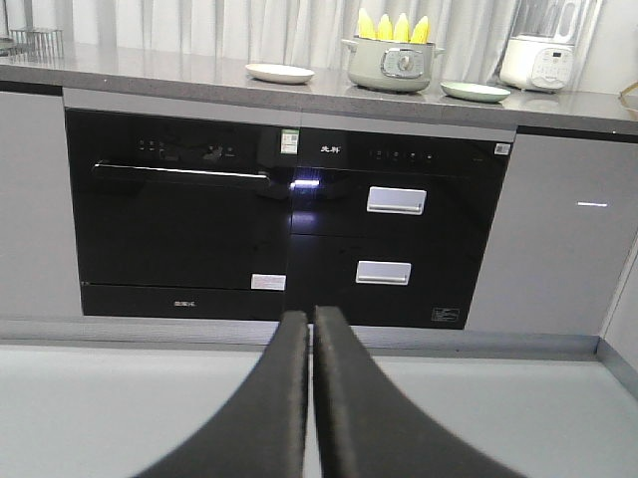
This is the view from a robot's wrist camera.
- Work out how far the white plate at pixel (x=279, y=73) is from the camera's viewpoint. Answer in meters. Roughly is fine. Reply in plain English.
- Somewhere near 1.4 m.
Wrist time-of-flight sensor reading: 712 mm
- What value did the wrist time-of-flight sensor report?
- The wrist time-of-flight sensor reported 712 mm.
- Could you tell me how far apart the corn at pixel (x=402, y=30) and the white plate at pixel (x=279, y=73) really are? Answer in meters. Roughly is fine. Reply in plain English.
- Looks like 0.4 m.
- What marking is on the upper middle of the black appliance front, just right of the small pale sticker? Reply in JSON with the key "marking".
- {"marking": "small white lettering"}
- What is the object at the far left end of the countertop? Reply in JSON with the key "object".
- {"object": "wire rack"}
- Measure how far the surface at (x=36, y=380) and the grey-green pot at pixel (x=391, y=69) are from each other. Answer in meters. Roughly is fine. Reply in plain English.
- It comes to 1.3 m.
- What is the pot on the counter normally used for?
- Cooking food
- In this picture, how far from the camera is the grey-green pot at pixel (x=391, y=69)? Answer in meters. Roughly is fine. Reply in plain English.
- 1.3 m.
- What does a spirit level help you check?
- Whether a surface is level
